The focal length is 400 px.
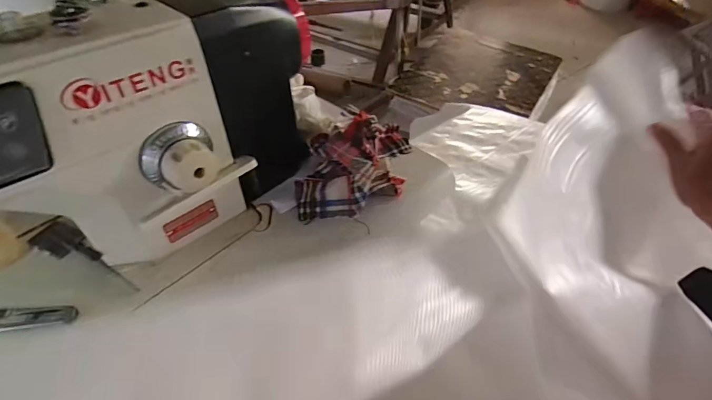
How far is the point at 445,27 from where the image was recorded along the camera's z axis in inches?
92.24

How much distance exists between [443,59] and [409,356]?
167.9cm

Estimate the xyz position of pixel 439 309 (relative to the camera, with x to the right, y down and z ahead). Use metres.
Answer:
(0.048, 0.063, 0.229)

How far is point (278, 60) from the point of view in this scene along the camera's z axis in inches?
15.25

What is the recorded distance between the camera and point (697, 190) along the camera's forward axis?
15.36 inches

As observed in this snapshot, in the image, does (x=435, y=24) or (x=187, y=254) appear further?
(x=435, y=24)

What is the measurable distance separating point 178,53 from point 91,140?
0.09 m

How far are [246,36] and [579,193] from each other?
0.33 meters

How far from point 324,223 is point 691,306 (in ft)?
1.15

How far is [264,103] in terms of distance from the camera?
40.6cm

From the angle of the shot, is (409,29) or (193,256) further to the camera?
(409,29)

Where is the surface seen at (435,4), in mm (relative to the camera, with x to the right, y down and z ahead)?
(462, -1140, 2326)

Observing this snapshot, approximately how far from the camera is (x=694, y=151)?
1.307ft

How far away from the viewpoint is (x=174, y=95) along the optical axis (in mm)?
334

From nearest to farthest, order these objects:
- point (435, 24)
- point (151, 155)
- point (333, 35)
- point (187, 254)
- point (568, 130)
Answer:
point (151, 155) → point (568, 130) → point (187, 254) → point (333, 35) → point (435, 24)

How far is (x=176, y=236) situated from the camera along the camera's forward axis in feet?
1.35

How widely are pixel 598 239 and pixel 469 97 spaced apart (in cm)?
125.9

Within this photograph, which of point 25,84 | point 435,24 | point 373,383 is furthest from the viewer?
point 435,24

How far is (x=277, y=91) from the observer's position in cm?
40.8

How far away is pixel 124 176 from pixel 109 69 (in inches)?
3.71

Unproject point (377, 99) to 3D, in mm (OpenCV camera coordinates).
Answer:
(108, -497, 1967)

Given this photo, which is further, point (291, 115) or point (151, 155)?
point (291, 115)

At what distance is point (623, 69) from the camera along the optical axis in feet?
1.47
